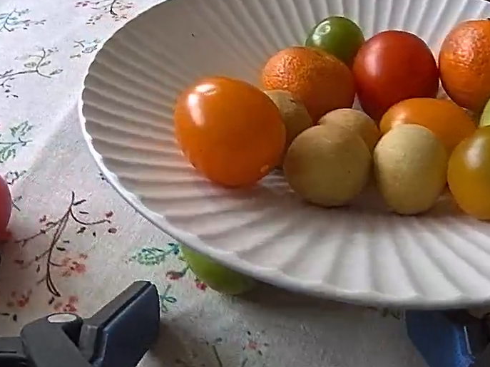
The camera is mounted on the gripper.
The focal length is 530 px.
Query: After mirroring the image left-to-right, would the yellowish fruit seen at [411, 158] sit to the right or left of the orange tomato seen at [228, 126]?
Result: left
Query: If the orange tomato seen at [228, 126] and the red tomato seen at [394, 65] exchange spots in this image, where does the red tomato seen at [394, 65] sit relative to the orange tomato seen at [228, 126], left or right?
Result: left
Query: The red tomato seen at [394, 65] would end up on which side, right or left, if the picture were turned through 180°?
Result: left
